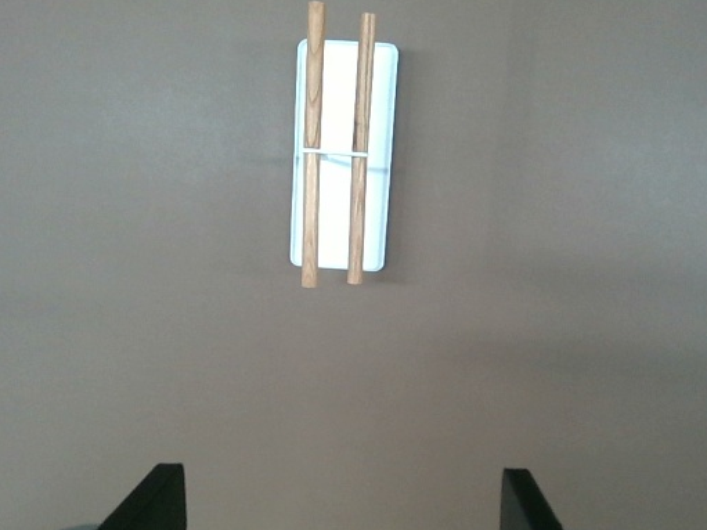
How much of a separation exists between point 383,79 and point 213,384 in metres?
0.397

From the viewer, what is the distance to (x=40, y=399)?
66.1 cm

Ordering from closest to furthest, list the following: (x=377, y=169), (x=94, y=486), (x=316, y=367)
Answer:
(x=377, y=169)
(x=316, y=367)
(x=94, y=486)

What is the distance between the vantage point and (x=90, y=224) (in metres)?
0.628

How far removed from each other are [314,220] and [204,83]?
234 millimetres

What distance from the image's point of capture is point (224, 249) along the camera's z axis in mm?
618

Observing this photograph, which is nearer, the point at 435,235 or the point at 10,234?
the point at 435,235

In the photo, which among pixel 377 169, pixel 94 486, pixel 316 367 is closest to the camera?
pixel 377 169

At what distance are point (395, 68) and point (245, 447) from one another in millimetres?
469

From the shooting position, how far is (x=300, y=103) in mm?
589

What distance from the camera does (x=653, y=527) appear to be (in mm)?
617

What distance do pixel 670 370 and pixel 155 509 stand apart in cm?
62.4

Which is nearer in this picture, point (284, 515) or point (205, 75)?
point (205, 75)

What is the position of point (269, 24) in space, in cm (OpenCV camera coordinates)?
(-8.8, -25.3, 58.3)

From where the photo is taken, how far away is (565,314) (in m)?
0.595

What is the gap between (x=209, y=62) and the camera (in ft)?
1.947

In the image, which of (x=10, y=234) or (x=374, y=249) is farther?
(x=10, y=234)

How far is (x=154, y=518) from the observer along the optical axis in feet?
0.421

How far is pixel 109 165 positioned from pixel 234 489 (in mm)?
411

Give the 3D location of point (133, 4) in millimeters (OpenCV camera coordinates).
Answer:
(-233, -275, 592)

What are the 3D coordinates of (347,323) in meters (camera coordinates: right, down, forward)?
(-0.006, 0.067, 0.618)

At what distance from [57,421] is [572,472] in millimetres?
632

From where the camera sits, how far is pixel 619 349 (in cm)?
59.5
